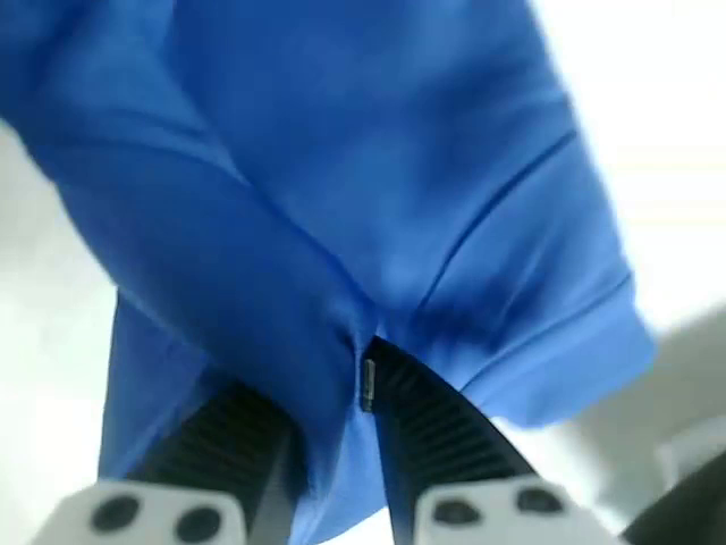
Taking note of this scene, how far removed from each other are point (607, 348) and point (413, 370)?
8.1 centimetres

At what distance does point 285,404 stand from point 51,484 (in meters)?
0.137

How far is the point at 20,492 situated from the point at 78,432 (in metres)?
0.039

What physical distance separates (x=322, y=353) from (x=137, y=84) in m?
0.083

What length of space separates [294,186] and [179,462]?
7.9cm

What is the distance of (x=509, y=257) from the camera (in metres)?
0.147

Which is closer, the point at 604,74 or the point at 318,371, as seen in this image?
the point at 318,371

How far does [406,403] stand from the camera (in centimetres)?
10.4

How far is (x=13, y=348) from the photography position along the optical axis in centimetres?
16.7

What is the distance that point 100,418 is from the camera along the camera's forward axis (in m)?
0.178

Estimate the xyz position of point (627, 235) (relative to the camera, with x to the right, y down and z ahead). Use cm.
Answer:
(7.7, -1.1, 15.7)

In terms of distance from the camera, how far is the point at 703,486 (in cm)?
14.6

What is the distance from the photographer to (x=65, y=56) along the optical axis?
0.415 feet

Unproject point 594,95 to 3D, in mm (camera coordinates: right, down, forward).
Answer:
(61, -49, 142)

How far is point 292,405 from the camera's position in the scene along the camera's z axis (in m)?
0.109

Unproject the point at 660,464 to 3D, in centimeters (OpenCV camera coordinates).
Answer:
(10.5, 7.1, 18.9)

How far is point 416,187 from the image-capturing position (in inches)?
5.51

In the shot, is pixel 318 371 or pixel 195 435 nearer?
pixel 195 435

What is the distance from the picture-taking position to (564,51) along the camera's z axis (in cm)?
13.7

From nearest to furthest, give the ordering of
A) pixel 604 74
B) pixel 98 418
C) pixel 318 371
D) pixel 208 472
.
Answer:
pixel 208 472
pixel 318 371
pixel 604 74
pixel 98 418

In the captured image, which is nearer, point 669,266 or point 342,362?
point 342,362

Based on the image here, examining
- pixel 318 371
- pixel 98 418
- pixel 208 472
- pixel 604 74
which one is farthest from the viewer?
pixel 98 418

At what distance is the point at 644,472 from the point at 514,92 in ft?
0.488
